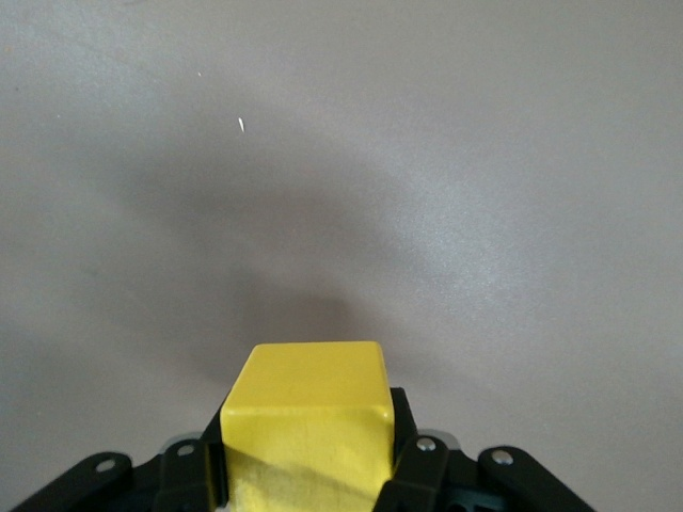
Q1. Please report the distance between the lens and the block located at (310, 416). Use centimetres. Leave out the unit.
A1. 11.7

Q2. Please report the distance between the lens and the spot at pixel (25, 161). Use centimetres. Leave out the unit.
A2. 20.5

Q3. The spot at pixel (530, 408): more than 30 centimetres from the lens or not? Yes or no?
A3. No.

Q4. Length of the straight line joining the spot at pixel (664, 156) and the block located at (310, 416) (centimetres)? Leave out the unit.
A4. 21.1

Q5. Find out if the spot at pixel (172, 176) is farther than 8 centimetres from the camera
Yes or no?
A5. Yes.

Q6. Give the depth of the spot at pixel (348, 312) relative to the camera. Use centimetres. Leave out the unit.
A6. 21.3

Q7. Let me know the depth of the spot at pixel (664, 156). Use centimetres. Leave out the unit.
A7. 20.2

